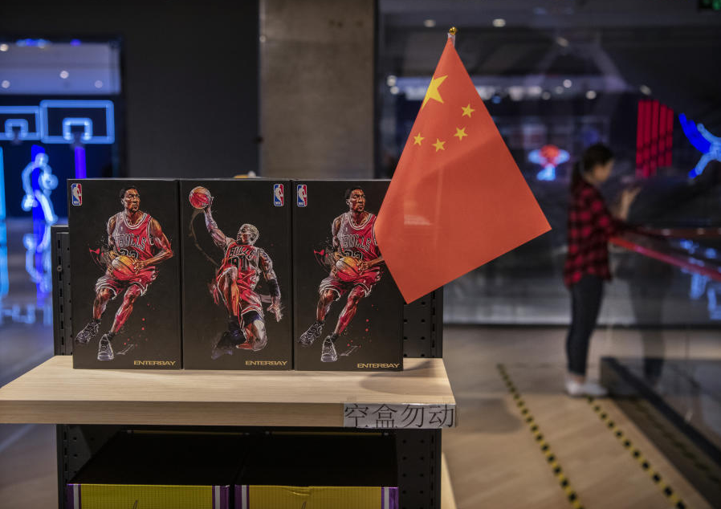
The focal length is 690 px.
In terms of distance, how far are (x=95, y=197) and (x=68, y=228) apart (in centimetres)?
9

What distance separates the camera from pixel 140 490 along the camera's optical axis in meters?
1.18

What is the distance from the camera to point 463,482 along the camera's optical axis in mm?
3091

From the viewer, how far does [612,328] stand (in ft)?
15.6

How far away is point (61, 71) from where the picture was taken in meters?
8.15

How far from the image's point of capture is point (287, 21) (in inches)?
173

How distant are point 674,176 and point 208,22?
437 cm

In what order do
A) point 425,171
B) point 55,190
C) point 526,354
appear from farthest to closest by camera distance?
point 55,190 → point 526,354 → point 425,171

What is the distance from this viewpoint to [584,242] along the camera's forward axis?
4.00 m

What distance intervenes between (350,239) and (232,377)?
0.31m

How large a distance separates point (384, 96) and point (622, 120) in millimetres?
2202

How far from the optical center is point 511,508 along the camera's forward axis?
9.39 feet

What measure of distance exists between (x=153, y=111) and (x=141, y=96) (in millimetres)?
147

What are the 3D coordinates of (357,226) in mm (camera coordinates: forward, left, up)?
(1198, 5, 48)

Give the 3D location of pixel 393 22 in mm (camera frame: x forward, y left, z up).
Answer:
(6319, -304, 2116)

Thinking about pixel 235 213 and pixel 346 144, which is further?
pixel 346 144

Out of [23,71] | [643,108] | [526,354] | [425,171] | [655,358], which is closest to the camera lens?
[425,171]

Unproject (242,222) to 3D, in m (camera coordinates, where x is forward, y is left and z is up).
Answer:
(1.19, 0.20, 0.05)

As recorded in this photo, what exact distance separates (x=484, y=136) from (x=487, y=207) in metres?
0.12

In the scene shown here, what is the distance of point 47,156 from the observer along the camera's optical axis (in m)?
8.80

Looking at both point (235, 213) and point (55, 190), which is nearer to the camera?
point (235, 213)

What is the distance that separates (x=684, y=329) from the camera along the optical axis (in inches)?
144

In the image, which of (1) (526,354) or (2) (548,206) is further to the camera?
(2) (548,206)
